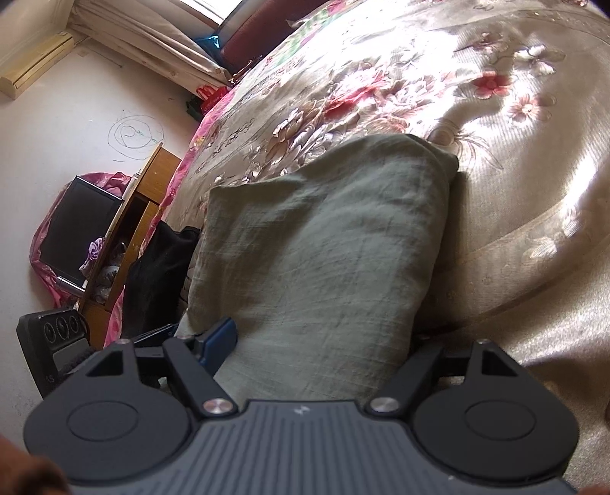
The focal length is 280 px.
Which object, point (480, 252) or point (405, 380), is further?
point (480, 252)

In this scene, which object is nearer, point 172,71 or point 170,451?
point 170,451

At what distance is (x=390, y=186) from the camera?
0.462 ft

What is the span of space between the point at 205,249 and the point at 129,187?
173.4cm

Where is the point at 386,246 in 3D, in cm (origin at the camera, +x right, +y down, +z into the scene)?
(3.5, -0.4, 11.3)

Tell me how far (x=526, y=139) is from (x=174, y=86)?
9.465 feet

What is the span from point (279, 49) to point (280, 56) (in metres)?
0.115

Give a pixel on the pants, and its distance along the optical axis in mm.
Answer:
(324,248), 136 mm

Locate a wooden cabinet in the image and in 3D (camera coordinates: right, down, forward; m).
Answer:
(130, 229), at (-0.956, -0.154, 1.374)

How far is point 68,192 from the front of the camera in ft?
4.402

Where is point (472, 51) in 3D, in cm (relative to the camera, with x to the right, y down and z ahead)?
(15.8, -19.0, 17.5)

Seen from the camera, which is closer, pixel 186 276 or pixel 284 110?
pixel 186 276

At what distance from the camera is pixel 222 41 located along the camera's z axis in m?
1.771

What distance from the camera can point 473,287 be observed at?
0.376 ft

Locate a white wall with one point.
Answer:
(76, 133)

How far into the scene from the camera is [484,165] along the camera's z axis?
0.135m

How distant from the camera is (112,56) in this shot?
1.685 metres

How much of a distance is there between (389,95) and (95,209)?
1853 millimetres

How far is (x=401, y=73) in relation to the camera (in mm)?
245

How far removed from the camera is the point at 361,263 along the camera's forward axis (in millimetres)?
116
